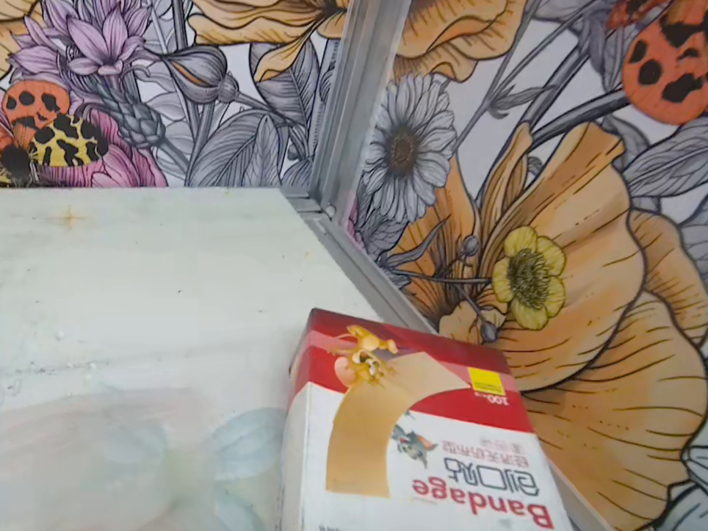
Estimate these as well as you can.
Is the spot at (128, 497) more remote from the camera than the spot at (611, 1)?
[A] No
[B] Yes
A

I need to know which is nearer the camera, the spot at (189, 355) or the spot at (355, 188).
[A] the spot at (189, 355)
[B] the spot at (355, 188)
A

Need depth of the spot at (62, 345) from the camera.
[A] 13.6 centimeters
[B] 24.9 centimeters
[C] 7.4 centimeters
B

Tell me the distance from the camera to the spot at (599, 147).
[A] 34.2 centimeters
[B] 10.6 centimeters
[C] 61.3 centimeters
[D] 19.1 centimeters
A

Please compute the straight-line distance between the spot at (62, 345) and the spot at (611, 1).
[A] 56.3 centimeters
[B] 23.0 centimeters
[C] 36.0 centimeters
C

